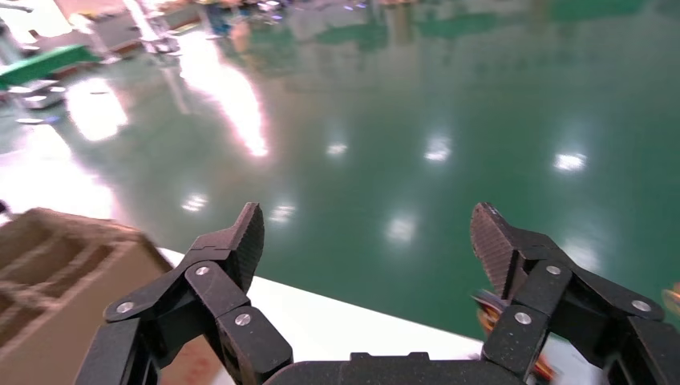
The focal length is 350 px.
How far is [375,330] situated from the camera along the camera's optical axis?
1.506 ft

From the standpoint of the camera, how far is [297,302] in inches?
20.23

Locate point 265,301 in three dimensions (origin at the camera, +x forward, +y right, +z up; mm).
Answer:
(526, -116, -158)

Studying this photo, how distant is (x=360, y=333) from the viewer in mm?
460

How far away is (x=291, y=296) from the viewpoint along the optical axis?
1.718 feet

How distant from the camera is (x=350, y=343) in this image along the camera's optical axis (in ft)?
1.481

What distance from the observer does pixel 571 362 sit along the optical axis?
1.017 feet

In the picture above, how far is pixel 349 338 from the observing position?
458mm

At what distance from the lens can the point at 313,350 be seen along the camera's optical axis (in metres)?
0.453

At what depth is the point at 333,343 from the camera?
0.455m
